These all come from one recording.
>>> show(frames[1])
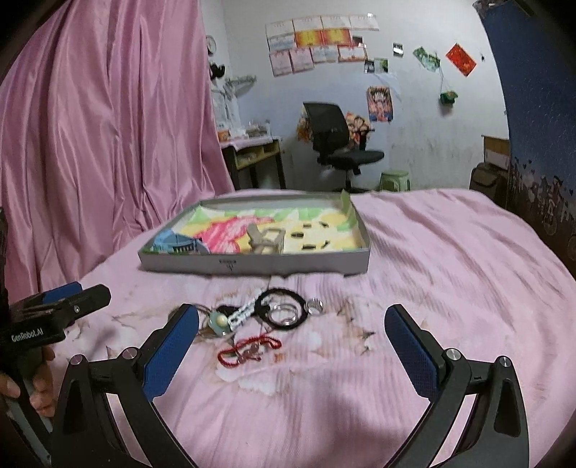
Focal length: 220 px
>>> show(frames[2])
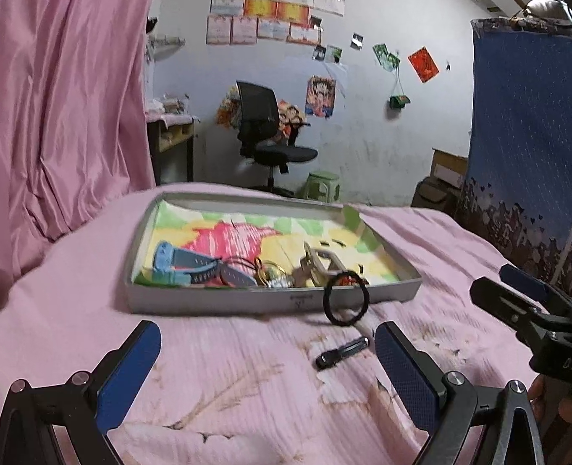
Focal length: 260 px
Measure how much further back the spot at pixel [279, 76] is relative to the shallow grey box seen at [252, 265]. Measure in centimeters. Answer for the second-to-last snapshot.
145.7 cm
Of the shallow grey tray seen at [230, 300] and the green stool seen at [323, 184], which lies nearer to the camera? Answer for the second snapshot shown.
the shallow grey tray
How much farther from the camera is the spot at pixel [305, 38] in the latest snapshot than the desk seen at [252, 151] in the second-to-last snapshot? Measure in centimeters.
24.9 cm
